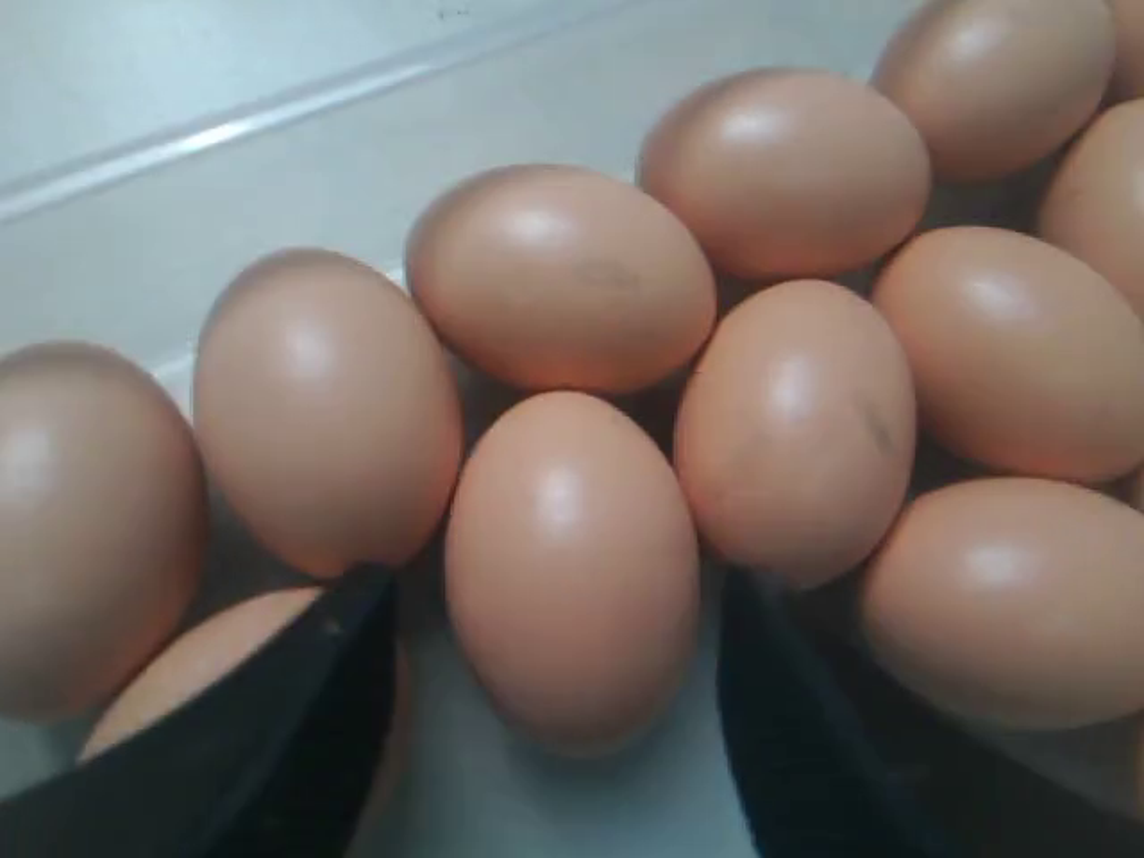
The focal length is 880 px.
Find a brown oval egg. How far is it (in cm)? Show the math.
Pixel: (558, 277)
Opposite edges: (405, 270), (714, 285)
Size in the image = √((714 - 405)² + (285 - 270)²) = 309 px
True size ≈ 5.7 cm
Distance from the camera = focal length × true size / size in the image = 880 × 5.7 / 309 = 16.2 cm
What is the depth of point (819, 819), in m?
0.083
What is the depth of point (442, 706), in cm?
17.1
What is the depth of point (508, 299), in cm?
15.1
